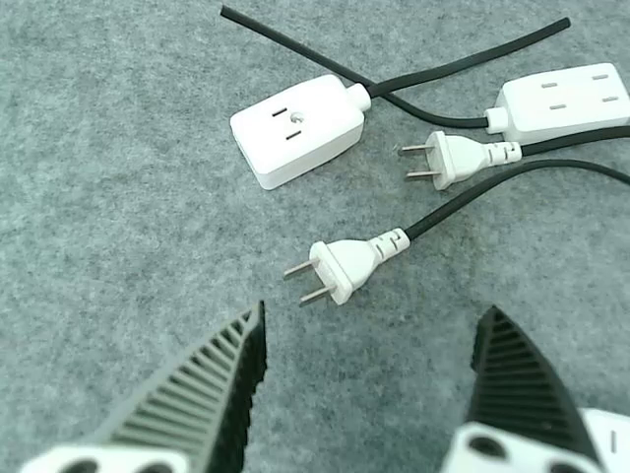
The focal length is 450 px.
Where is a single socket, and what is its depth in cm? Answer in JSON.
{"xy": [295, 128], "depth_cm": 15.7}
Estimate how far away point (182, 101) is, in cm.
17.2
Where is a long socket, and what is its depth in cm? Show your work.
Position in the image: (566, 99)
Opposite edges: (550, 71), (563, 135)
Apparent size = √((563 - 550)² + (135 - 71)²) = 65 px
Real size ≈ 2.5 cm
Distance = focal length · real size / apparent size = 450 · 2.5 / 65 = 17.3 cm
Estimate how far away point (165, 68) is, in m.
0.175
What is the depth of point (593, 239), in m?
0.172
